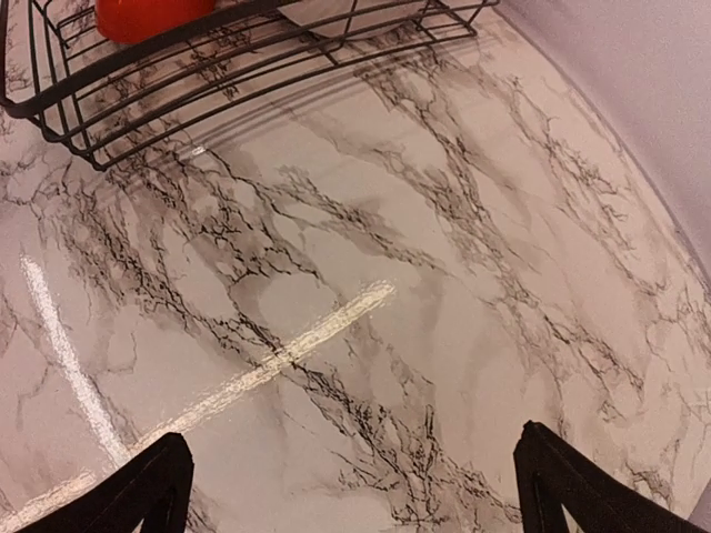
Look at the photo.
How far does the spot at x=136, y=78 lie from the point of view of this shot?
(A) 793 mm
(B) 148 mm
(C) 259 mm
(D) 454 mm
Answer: C
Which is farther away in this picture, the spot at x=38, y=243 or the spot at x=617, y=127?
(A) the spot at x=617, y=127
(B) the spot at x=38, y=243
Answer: A
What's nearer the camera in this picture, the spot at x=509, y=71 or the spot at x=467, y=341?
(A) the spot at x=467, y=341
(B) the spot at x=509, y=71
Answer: A
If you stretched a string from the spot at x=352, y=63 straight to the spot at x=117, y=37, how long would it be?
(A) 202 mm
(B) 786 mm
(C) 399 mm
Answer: A
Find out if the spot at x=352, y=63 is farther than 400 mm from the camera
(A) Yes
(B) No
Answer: B
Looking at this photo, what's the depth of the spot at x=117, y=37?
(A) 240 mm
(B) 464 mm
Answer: A
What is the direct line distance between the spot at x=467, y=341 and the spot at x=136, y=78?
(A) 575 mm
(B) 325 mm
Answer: B
